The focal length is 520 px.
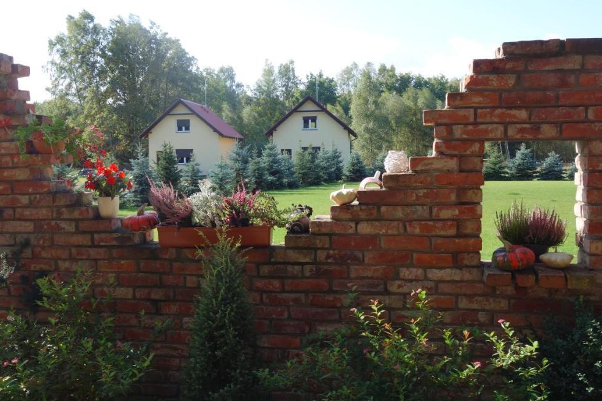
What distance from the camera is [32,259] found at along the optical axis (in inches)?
142

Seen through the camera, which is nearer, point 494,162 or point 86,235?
point 86,235

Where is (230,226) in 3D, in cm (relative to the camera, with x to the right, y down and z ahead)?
(-45, 16, 329)

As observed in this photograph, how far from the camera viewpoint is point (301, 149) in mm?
35415

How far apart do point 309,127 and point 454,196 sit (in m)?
36.1

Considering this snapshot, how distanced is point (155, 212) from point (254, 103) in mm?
54622

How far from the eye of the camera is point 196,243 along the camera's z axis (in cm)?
335

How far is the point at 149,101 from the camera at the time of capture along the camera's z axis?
125 feet

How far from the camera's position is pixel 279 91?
190 ft

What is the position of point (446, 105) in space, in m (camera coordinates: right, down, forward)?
(0.85, -0.55, 3.09)

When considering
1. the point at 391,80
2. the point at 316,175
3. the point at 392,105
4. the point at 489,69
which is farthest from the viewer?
the point at 391,80

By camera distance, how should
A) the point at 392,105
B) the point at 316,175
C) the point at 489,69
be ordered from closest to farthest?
1. the point at 489,69
2. the point at 316,175
3. the point at 392,105

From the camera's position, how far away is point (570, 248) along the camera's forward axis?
7.70 m

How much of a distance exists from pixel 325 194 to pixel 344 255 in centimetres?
1604

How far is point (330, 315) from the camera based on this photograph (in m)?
3.30

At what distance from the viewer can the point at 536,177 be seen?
98.7ft

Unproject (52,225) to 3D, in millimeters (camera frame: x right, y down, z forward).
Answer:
(-1716, 174, 3547)

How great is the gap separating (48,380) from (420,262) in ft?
7.09

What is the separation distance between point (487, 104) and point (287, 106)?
55.0 meters

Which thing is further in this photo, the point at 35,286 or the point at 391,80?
the point at 391,80

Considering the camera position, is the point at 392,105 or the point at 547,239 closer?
the point at 547,239

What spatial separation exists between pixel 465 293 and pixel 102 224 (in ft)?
7.82

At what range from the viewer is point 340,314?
329 centimetres
